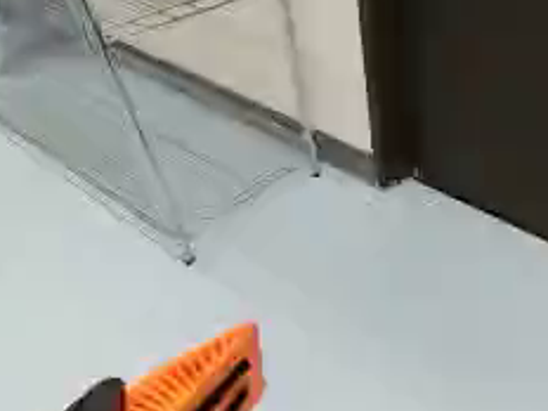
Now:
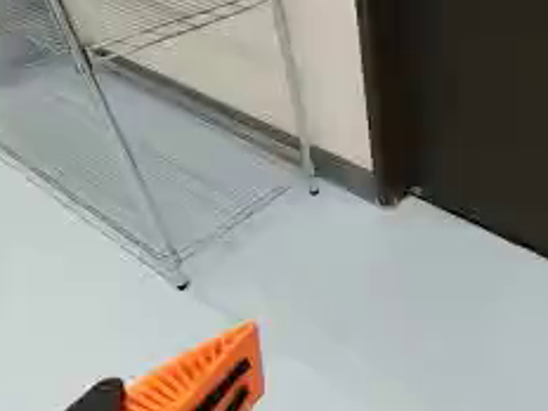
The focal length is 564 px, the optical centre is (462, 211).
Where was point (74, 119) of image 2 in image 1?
[84, 104]
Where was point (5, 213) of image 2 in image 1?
[19, 193]
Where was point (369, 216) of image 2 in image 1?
[370, 198]
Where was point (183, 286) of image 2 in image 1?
[190, 262]
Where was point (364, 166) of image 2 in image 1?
[365, 149]
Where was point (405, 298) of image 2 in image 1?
[402, 274]
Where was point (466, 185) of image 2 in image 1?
[462, 167]
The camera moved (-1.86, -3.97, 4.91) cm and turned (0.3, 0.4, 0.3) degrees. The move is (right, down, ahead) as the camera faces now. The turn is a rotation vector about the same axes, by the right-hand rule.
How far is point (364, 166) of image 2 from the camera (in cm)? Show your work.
Same point in image 1: (365, 149)
Lens distortion: small
Without the rotation = (365, 149) rotated by (-0.3, -0.4, -0.3) degrees = (361, 152)
Shift in y = 152 - 166 = -14 px
Pixels from centre = 152 - 211 = -59 px
Depth = (focal length · move down - pixels from centre · move ahead) / shift = (564 · (-3.97) - (-59) · 4.91) / (-14) = (-2239.08 - (-289.69)) / (-14) = -1949.39 / (-14) = 139.2 cm
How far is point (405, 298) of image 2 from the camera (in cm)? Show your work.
Same point in image 1: (402, 274)
Lens distortion: small
Without the rotation = (402, 274) rotated by (-0.3, -0.4, -0.3) degrees = (398, 277)
Shift in y = 277 - 298 = -21 px
Pixels from centre = 277 - 211 = 66 px
Depth = (focal length · move down - pixels from centre · move ahead) / shift = (564 · (-3.97) - 66 · 4.91) / (-21) = (-2239.08 - 324.06) / (-21) = -2563.14 / (-21) = 122.1 cm
